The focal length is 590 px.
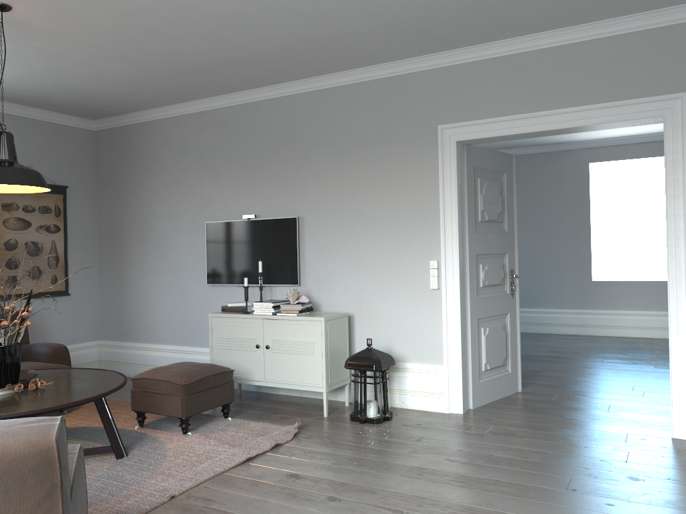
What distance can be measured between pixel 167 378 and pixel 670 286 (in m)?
3.38

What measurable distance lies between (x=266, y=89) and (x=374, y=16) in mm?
1763

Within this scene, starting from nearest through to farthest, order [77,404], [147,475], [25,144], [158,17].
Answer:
[77,404] < [147,475] < [158,17] < [25,144]

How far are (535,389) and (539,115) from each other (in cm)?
243

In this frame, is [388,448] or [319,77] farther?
[319,77]

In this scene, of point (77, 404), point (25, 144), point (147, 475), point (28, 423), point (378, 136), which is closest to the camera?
point (28, 423)

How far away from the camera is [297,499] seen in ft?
9.84

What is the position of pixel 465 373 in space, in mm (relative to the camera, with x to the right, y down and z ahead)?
(947, 925, 4578)

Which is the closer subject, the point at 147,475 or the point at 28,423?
the point at 28,423

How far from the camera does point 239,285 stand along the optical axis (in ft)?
18.0

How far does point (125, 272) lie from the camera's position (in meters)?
6.30

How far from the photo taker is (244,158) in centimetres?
551

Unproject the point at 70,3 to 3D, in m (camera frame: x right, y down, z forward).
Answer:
(-1.59, -1.46, 3.46)

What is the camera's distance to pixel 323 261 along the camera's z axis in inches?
201

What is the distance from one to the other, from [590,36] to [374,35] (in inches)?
57.6

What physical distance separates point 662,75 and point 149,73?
3.78 meters

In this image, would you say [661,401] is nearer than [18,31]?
No

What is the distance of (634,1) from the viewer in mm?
3633

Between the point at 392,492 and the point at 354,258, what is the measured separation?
2.24m

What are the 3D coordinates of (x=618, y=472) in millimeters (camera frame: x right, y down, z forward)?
(1512, 1202, 3258)

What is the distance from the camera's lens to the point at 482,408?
4635 millimetres

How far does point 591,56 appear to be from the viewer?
13.2ft

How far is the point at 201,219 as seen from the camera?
18.9 ft
